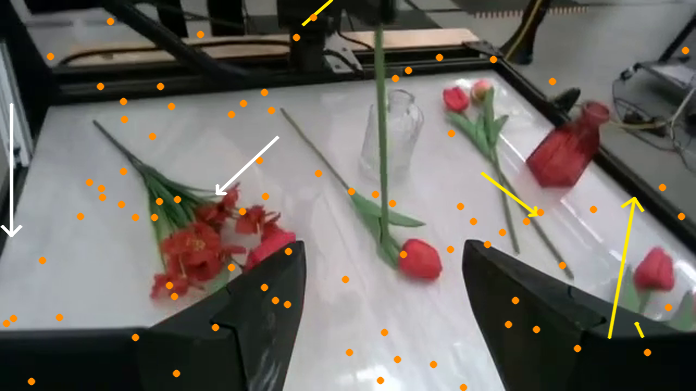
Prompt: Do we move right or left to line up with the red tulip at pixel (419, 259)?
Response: right

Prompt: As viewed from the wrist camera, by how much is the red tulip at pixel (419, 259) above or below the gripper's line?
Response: down: 0.121 metres

